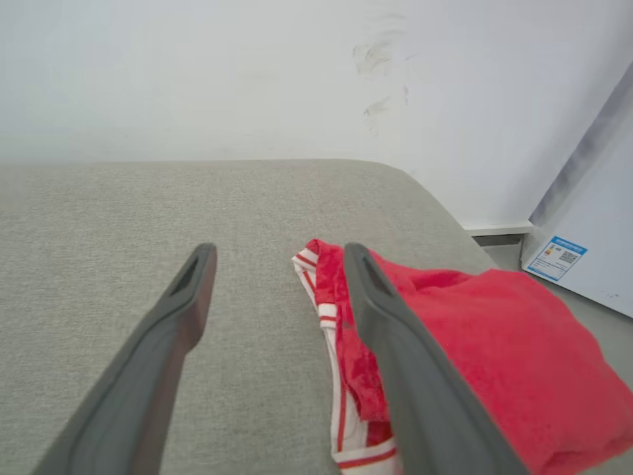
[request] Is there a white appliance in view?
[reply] yep
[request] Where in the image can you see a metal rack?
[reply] not in frame
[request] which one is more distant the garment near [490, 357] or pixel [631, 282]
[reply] pixel [631, 282]
